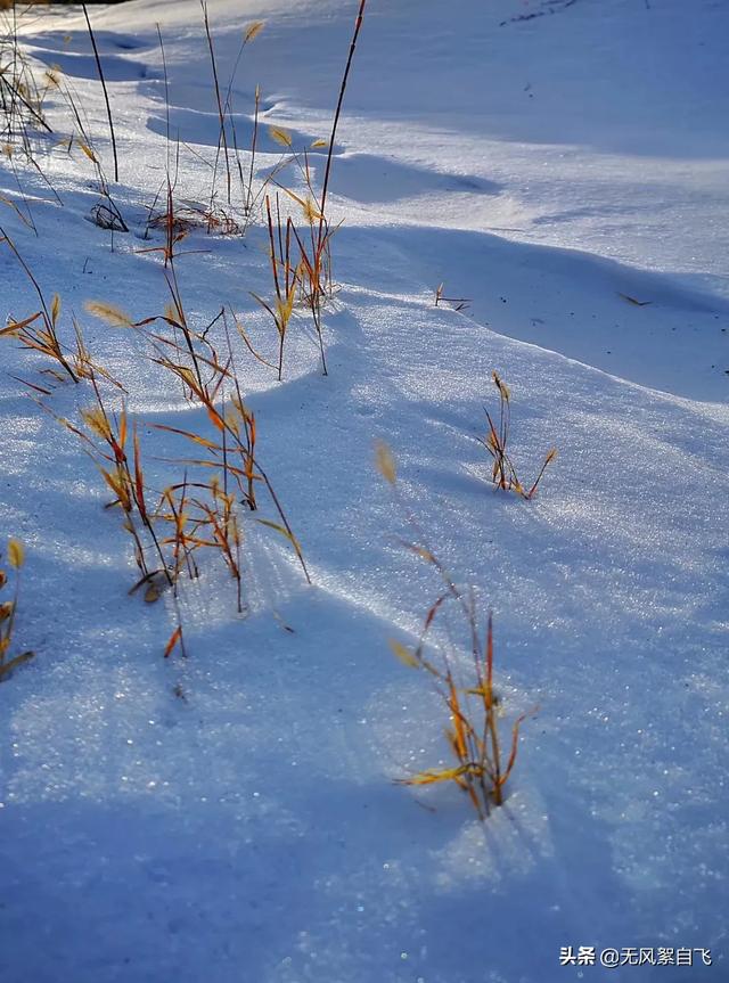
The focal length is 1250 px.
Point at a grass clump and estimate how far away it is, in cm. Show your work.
Location: (459, 680)
Endpoints: (387, 448), (490, 810)
Size in the image = sqrt((490 - 387)**2 + (810 - 448)**2) = 376 px
Real size ~ 27.0 cm
Distance from the camera = focal length * real size / size in the image = 1250 * 27.0 / 376 = 89.8 cm
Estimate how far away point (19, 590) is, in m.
0.98
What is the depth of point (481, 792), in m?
0.87
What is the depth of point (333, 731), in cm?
90.3
